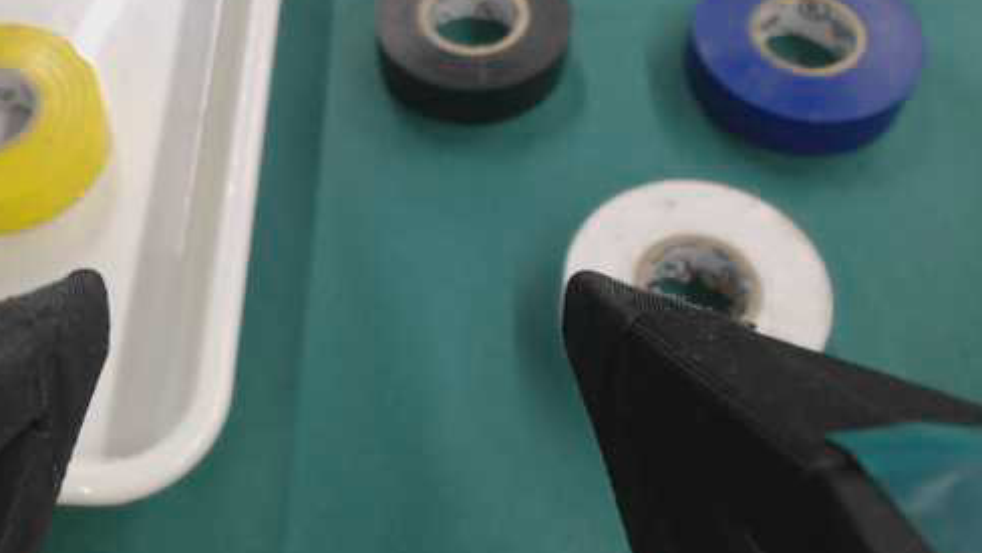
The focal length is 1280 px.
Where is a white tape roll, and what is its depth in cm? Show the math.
Position in the image: (701, 242)
Opposite edges: (583, 227), (829, 280)
Span in the image = sqrt((829 - 583)^2 + (280 - 227)^2) = 252 px
Real span ≈ 7.3 cm
Depth = focal length * real span / span in the image = 1280 * 7.3 / 252 = 37.1 cm
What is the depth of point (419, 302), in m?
0.40
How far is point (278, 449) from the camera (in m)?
0.37
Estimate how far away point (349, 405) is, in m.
0.38
